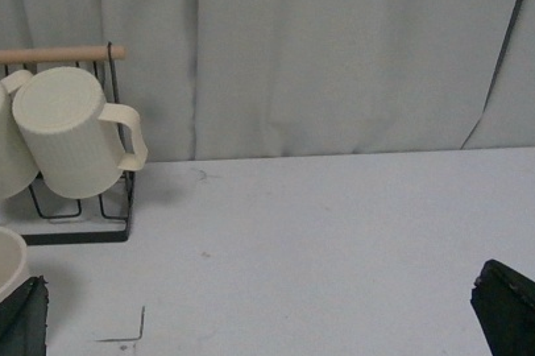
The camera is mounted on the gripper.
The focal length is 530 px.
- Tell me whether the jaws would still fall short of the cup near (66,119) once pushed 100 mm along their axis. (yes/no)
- yes
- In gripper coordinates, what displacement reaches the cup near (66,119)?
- left by 112 mm, down by 110 mm, forward by 301 mm
